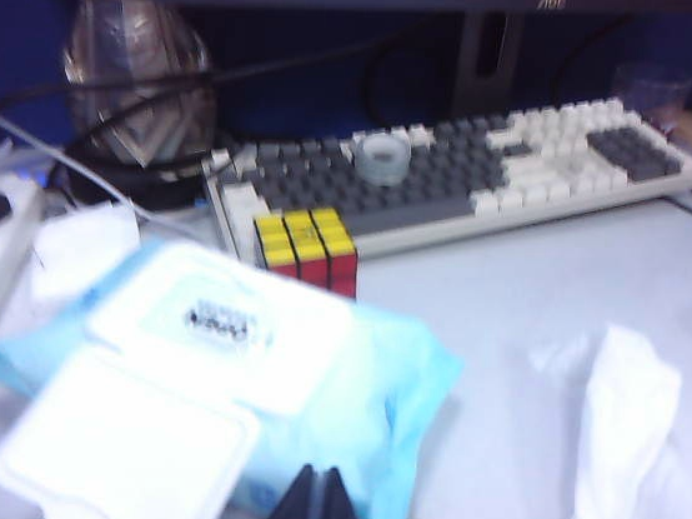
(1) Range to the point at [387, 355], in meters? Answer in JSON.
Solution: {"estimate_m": 0.292}
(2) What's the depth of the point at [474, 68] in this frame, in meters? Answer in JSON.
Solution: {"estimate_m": 0.569}
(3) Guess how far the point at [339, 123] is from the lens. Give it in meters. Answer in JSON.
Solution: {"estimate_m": 0.627}
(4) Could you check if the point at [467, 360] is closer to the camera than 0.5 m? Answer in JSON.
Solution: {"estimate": true}
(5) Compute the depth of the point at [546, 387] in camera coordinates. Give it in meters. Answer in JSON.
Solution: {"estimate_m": 0.333}
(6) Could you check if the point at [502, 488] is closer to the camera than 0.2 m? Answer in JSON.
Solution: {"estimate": false}
